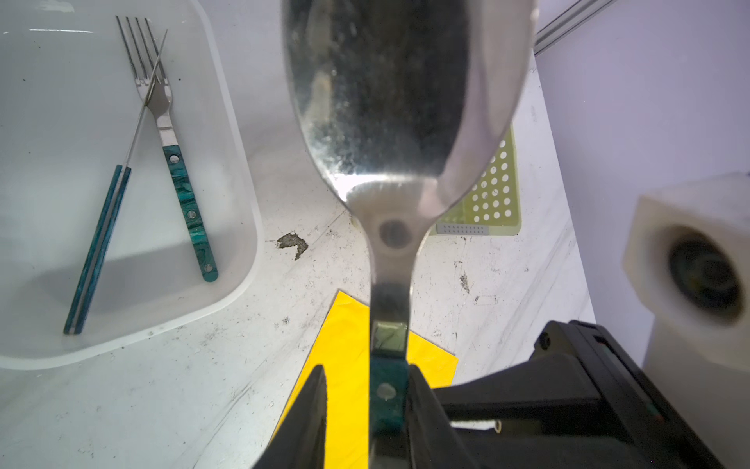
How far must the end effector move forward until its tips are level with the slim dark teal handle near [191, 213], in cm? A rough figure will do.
Looks like 15 centimeters.
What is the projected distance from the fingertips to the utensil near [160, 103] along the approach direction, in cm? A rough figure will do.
Close to 20 centimeters.
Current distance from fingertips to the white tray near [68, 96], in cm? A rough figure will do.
The fingertips are 30 centimeters from the white tray near [68, 96].
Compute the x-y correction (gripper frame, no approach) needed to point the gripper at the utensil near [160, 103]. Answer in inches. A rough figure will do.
Aligning the claw with the utensil near [160, 103] in the gripper's frame takes 7 inches left and 3 inches up.
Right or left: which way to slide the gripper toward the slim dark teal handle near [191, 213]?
Going by the photo, left.
